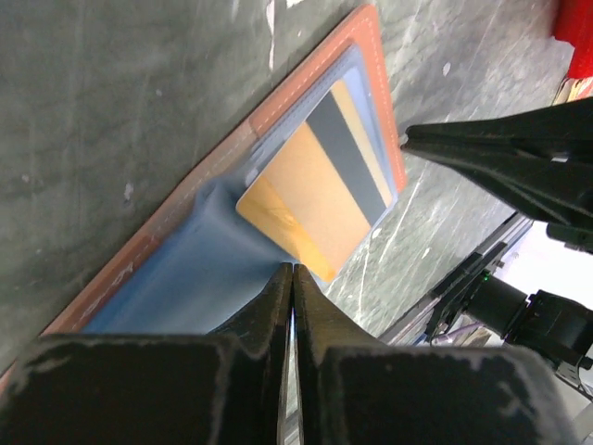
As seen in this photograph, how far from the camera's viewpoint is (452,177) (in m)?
0.262

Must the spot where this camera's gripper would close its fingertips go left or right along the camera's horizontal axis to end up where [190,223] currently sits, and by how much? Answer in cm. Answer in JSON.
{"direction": "left", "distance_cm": 3.3}

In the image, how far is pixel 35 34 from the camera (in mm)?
68

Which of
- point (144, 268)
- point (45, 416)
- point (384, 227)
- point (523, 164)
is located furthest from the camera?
point (384, 227)

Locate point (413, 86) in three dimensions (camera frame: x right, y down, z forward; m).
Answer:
(0.055, -0.065, 0.169)

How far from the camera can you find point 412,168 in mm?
210

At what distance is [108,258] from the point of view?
0.101 metres

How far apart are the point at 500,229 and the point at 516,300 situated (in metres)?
0.118

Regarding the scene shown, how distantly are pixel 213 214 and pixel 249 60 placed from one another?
0.046 m

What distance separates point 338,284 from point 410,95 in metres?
0.109

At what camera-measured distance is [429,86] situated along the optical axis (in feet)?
0.589

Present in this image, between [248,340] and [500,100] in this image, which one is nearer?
[248,340]

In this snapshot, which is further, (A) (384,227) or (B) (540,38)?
(B) (540,38)

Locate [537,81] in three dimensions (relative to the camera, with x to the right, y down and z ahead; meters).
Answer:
(0.203, -0.120, 0.300)

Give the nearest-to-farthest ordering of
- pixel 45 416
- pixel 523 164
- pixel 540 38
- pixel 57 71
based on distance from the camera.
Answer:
1. pixel 45 416
2. pixel 57 71
3. pixel 523 164
4. pixel 540 38

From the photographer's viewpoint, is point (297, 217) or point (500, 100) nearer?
point (297, 217)

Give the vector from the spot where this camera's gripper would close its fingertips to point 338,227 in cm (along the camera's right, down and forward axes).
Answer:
(1.8, -1.8, 1.4)

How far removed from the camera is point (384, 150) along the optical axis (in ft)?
0.541

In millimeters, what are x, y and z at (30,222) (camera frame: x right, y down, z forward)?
(-61, -1, 83)

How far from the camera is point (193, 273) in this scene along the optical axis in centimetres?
11.9

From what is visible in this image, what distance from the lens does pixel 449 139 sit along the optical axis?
15.5 centimetres

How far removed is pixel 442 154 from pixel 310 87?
0.231 ft

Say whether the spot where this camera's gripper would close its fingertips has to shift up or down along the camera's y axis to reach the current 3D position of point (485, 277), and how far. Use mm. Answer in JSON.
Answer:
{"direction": "down", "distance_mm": 50}

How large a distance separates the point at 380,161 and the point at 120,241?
0.375ft

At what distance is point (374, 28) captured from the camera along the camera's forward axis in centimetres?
12.8

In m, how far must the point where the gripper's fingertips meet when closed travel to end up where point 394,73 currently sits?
0.093

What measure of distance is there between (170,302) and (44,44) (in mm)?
78
